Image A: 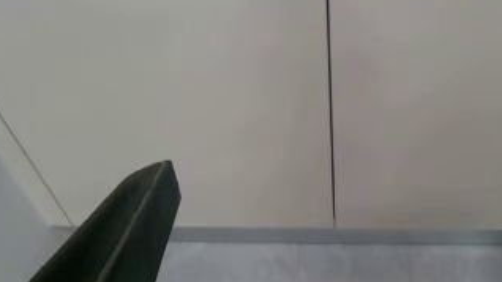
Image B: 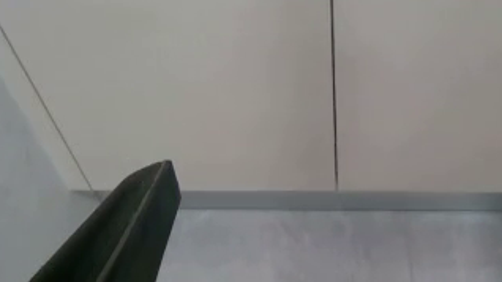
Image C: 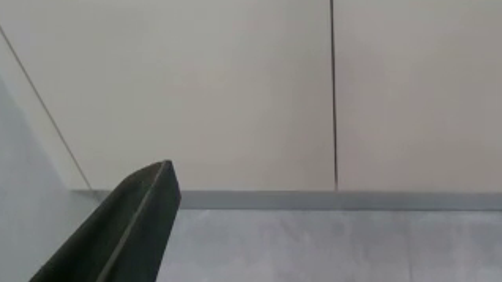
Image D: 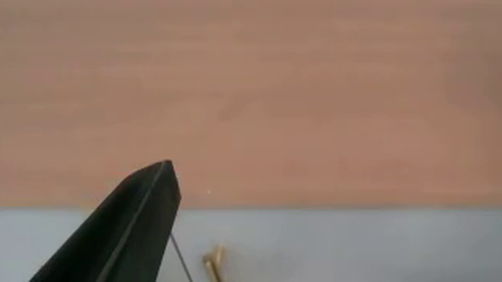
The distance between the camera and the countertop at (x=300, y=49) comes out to 20.4 in.
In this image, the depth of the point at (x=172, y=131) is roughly 17.8 in.
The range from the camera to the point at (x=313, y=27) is 21.4 in.
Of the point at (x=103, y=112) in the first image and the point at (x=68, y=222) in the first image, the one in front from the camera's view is the point at (x=103, y=112) in the first image.
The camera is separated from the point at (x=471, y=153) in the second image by 30.7 in.
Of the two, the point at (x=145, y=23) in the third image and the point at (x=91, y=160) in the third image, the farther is the point at (x=91, y=160) in the third image.
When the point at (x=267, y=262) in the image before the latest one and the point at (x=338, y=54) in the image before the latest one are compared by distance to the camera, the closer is the point at (x=338, y=54) in the image before the latest one.
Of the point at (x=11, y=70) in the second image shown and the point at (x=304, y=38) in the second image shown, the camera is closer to the point at (x=304, y=38) in the second image shown.
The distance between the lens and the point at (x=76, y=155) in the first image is 30.5 in.
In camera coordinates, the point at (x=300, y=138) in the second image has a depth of 31.7 in.
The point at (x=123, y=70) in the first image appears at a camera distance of 25.7 in.
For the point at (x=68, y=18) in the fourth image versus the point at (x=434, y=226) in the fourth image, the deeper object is the point at (x=68, y=18) in the fourth image.
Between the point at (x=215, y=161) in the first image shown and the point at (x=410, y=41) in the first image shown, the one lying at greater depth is the point at (x=215, y=161) in the first image shown.
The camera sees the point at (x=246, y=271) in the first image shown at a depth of 37.2 in.
